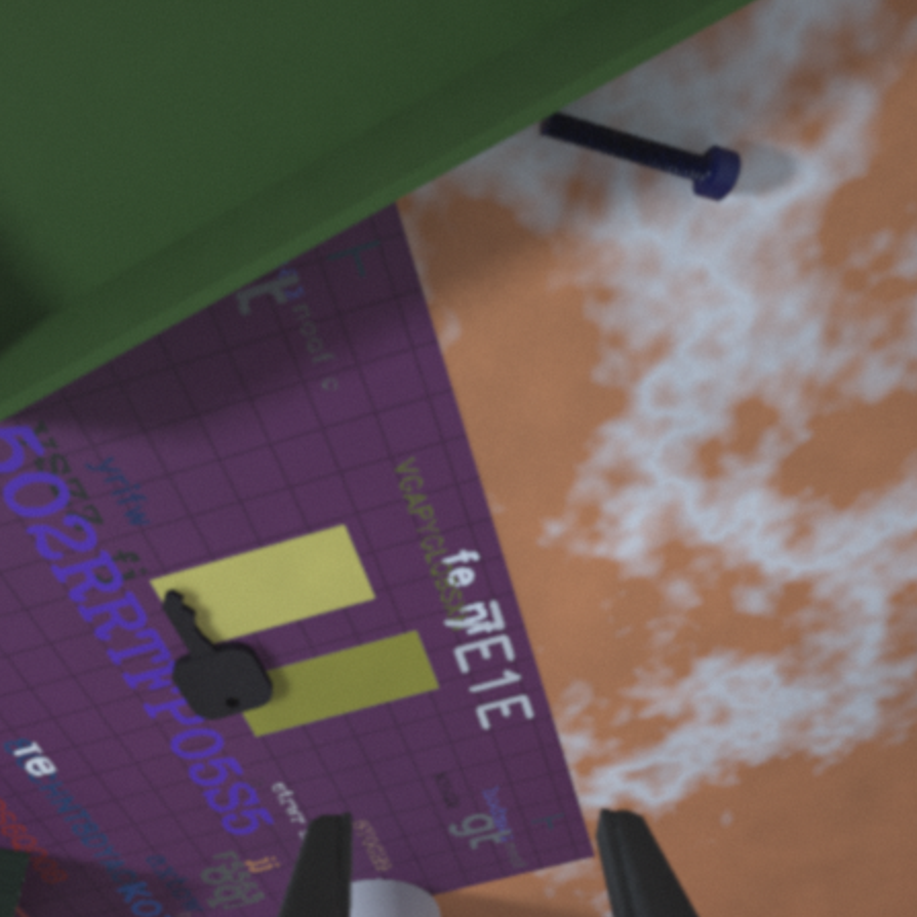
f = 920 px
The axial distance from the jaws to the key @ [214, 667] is 9.6 centimetres.
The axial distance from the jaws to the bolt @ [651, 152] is 10.1 centimetres.
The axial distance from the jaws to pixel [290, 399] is 10.2 centimetres.
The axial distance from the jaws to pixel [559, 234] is 10.7 centimetres.
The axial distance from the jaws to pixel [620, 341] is 10.7 centimetres.
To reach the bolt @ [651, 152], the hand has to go right.
